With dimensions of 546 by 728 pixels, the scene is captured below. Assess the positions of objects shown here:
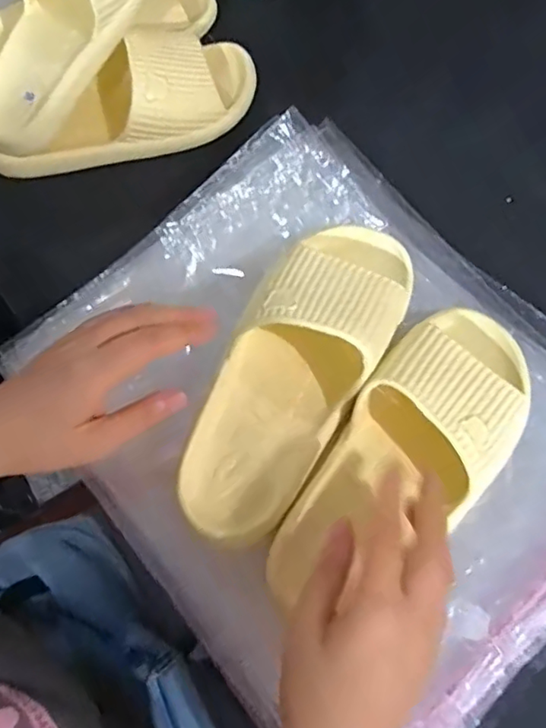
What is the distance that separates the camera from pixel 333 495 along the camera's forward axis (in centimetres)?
37.2

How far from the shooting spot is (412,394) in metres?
0.357

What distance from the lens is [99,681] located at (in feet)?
1.409

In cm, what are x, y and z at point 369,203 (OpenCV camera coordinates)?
(7.9, -13.2, 46.2)

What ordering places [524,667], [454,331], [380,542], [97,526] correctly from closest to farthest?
[380,542] → [524,667] → [454,331] → [97,526]

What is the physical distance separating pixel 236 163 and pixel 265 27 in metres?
0.211

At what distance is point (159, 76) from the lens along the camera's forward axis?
483 millimetres

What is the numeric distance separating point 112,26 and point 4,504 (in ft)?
1.234

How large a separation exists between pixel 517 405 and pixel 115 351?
0.266 m

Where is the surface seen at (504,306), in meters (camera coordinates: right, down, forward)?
(0.182, -0.045, 0.444)

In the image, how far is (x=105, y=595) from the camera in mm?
536

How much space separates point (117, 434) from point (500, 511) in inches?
10.43

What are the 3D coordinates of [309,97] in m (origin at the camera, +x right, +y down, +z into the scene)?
(0.035, -0.261, 0.552)

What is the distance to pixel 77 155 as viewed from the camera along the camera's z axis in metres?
0.492

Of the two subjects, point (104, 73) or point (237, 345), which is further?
point (104, 73)

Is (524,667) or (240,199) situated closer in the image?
(524,667)

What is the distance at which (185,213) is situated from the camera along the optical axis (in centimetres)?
44.7

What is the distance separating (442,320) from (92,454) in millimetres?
265

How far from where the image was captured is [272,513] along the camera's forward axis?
0.369 m

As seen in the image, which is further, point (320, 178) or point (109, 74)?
point (109, 74)

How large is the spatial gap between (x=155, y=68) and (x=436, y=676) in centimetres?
50.8

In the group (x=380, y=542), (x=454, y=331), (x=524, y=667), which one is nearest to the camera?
(x=380, y=542)

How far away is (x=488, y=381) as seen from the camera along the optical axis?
38.2cm
